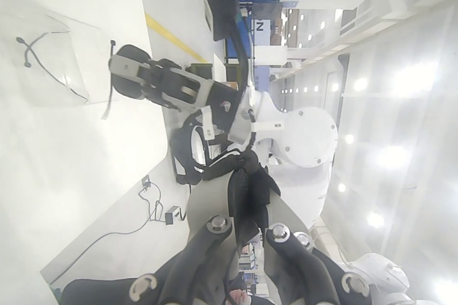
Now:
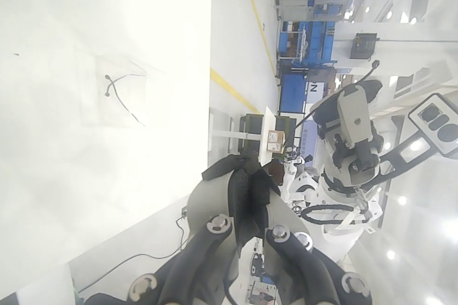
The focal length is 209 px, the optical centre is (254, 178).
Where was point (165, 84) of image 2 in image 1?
[96, 40]
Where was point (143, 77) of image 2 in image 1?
[67, 34]
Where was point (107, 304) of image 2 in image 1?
[89, 288]
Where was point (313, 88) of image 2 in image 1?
[259, 27]
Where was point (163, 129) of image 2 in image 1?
[108, 99]
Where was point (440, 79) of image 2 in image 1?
[381, 12]
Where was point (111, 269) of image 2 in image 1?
[80, 255]
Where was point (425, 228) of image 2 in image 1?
[368, 160]
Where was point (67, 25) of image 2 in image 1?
out of view
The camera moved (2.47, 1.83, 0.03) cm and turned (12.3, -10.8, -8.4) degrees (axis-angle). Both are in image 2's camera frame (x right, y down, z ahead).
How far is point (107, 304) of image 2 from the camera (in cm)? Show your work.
Same point in image 1: (89, 288)
Lens distortion: small
Corrected for the turn = (89, 288) rotated by (-12.3, 10.8, 8.4) degrees = (113, 309)
Parallax in x = 113 - 107 = 6 px, too small to triangulate
Depth ≈ 88.2 cm
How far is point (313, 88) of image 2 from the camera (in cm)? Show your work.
Same point in image 1: (259, 27)
Lens distortion: small
Corrected for the turn = (259, 27) rotated by (-12.3, 10.8, 8.4) degrees = (313, 88)
Parallax in x = 313 - 313 = 0 px, too small to triangulate
Depth ≈ 594.8 cm
